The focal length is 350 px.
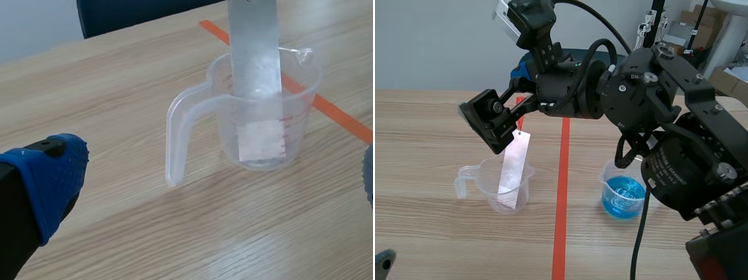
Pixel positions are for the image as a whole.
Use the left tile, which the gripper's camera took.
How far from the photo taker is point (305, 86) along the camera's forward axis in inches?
11.98

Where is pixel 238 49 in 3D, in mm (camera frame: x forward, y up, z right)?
(316, 82, 47)

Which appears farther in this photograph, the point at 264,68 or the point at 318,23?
the point at 318,23

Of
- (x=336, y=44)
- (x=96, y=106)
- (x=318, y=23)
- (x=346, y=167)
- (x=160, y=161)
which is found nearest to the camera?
(x=346, y=167)

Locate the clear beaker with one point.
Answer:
(190, 126)

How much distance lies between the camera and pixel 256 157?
0.297 meters

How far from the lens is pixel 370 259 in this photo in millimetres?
240

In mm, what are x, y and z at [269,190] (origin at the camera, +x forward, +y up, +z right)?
(300, -45, 73)

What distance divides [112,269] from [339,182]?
0.669 ft

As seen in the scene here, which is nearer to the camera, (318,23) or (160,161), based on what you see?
(160,161)

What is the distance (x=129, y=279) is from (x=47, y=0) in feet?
4.045

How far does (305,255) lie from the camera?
24.8cm

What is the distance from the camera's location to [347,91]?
1.326ft

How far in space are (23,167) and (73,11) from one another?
1.392m

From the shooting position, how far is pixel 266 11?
31.2 cm

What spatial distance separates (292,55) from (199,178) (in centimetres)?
14.1

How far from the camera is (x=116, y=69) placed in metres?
0.505

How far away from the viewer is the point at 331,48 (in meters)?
0.491
